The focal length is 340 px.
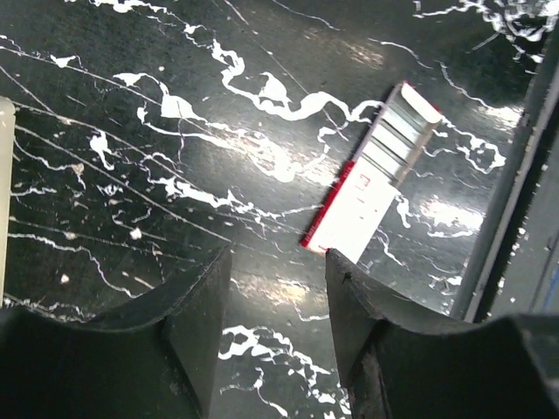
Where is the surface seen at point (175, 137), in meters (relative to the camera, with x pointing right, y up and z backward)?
(-0.063, 0.045, -0.205)

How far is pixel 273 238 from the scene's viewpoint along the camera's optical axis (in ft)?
0.767

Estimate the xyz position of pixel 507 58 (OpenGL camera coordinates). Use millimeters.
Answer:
(176, 120, -261)

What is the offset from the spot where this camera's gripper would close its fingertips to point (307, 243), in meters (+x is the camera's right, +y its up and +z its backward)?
(0.020, -0.002, -0.084)

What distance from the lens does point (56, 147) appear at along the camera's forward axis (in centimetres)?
18.9

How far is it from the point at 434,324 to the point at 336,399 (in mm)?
242

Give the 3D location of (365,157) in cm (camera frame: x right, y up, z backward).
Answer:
(5.8, 3.8, -23.3)

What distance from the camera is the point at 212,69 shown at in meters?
0.204

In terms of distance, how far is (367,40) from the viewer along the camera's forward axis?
228mm

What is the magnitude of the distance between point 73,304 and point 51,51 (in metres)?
0.145

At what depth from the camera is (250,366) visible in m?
0.246

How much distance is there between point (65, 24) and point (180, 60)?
6.0cm

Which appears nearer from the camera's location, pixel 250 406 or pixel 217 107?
pixel 217 107

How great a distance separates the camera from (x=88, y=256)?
203 millimetres

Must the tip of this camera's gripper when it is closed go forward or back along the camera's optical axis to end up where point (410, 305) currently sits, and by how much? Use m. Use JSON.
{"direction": "back", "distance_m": 0.064}

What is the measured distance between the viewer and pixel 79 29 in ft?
0.597

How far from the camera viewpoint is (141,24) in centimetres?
19.0

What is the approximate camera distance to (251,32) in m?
0.206

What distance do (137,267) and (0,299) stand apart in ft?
0.247

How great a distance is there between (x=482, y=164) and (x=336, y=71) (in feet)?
0.475

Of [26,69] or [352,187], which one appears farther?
[352,187]

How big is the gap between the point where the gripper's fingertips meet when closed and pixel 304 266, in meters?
0.099

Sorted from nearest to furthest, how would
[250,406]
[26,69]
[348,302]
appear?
[348,302] < [26,69] < [250,406]

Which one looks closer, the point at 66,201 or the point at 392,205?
the point at 66,201

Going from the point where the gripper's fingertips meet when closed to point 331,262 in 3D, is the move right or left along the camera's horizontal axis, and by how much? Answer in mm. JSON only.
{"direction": "right", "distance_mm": 22}

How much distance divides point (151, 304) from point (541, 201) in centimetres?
33.7

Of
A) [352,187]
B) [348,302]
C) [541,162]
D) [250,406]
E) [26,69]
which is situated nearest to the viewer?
[348,302]
